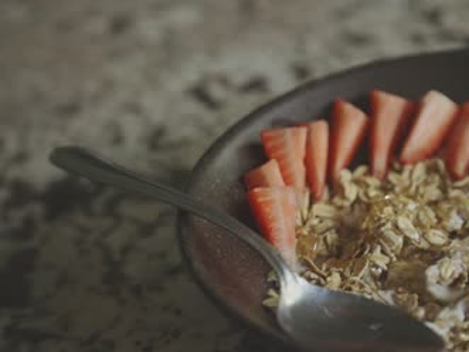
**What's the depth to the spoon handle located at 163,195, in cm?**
Approximately 42.1 centimeters.

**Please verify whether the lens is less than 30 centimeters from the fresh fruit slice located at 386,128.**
no

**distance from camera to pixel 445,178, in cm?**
I'd say 46.1 centimeters.

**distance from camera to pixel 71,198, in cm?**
Roughly 52.6 centimeters.

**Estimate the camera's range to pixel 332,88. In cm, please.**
About 47.7 centimeters from the camera.

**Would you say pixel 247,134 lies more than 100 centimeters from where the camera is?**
no

